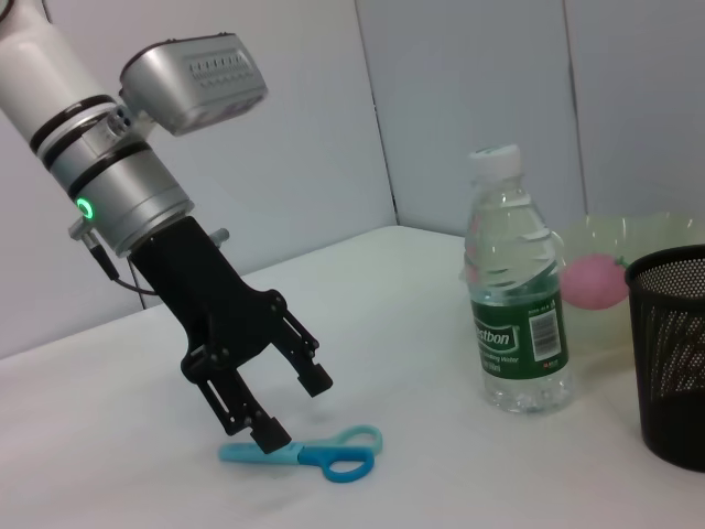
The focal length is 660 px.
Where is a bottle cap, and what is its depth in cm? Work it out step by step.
Pixel: (496, 164)
Endpoints: (474, 168), (520, 159)
Size in pixels = sqrt((520 - 474)**2 + (168 - 159)**2) = 47 px
True size ~ 2.9 cm
Distance from the camera = focal length * true size / size in pixels = 660 * 2.9 / 47 = 40.7 cm
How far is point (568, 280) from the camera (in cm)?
52.8
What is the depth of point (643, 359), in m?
0.376
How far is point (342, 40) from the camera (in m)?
0.966
